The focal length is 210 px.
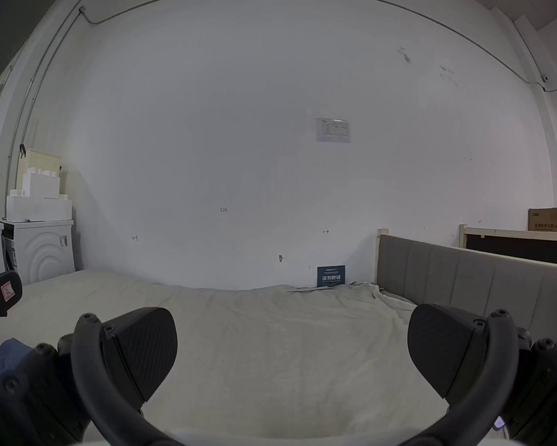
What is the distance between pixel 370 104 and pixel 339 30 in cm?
75.1

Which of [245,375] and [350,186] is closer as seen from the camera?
[245,375]

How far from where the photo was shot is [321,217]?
1.244 m

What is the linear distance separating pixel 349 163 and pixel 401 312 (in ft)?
2.978

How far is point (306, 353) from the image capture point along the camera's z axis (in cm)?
57.7

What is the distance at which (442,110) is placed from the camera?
1.217 metres

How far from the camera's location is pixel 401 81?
119.9 centimetres

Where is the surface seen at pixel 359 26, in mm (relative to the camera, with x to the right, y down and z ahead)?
(667, -1672, 1166)

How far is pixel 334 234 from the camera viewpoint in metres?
1.251

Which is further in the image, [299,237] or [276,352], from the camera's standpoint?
[299,237]

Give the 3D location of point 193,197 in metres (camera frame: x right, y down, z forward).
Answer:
(-0.523, -0.145, 1.221)

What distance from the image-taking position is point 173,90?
117.4 centimetres

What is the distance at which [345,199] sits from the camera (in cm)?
124.1

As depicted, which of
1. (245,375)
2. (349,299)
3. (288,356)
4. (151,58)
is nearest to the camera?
(245,375)

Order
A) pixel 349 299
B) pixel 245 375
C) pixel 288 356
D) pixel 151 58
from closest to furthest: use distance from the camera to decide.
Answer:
pixel 245 375 → pixel 288 356 → pixel 349 299 → pixel 151 58

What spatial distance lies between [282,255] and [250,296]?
311 mm

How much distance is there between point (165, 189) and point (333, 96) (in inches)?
49.49

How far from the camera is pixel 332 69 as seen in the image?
3.895 feet

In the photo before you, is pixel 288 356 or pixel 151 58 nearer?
pixel 288 356

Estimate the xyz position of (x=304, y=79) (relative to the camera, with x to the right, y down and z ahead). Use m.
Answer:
(0.159, -0.963, 1.189)

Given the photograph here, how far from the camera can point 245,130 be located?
3.950 ft

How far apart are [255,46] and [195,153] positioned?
2.988 ft

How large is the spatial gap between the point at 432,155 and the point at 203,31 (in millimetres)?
2068
